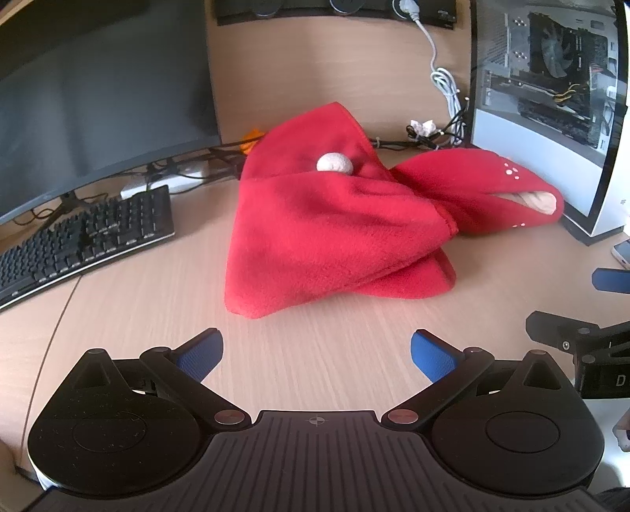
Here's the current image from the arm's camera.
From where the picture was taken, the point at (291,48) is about 43.9 cm away.
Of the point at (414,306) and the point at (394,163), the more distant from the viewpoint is the point at (394,163).
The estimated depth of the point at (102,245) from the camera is 31.7 cm.
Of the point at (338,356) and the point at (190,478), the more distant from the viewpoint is the point at (338,356).
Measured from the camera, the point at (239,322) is 25.0 cm away.
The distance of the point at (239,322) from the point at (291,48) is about 48.1 cm.
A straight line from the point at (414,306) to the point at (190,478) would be 24.2 cm long.
